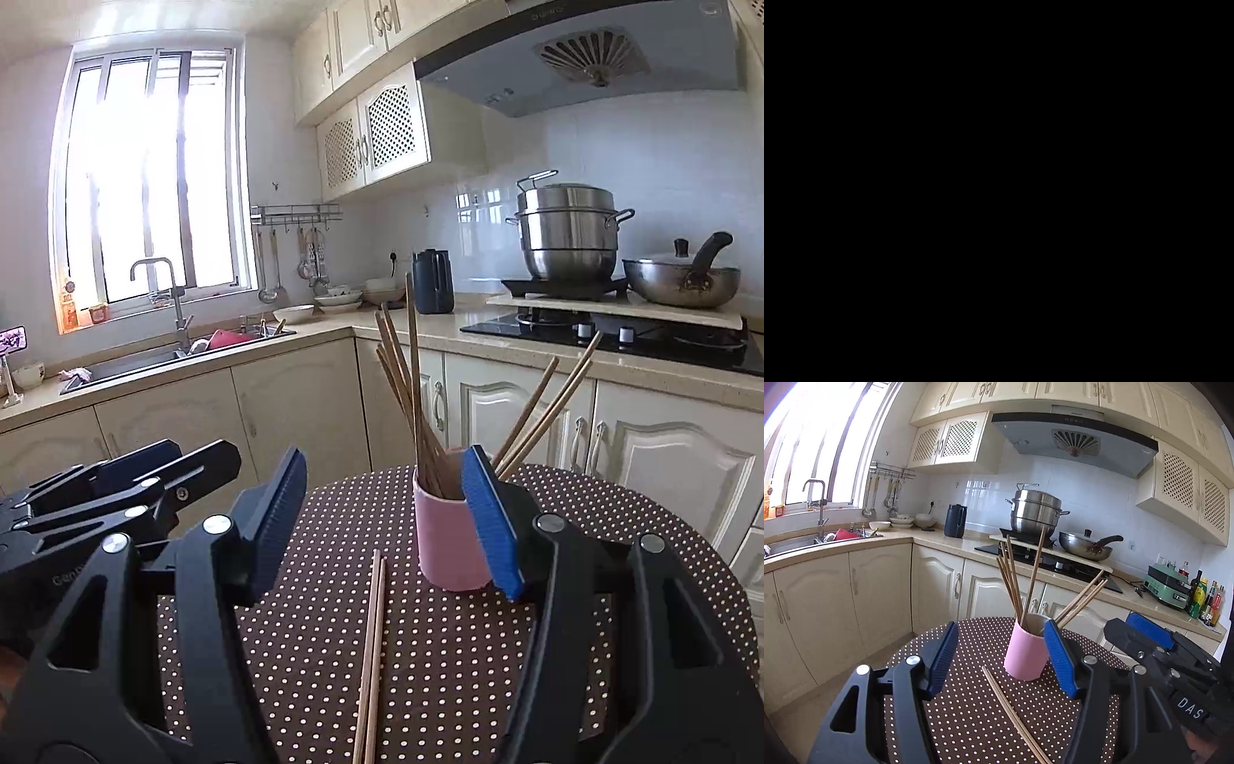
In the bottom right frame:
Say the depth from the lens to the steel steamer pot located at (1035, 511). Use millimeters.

882 mm

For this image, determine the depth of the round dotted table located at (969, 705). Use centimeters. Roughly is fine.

23 cm

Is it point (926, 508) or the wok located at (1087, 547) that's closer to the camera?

the wok located at (1087, 547)

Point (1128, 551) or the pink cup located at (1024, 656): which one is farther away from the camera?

point (1128, 551)

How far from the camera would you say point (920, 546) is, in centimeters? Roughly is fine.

97 cm

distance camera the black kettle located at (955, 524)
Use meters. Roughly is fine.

1.15 m

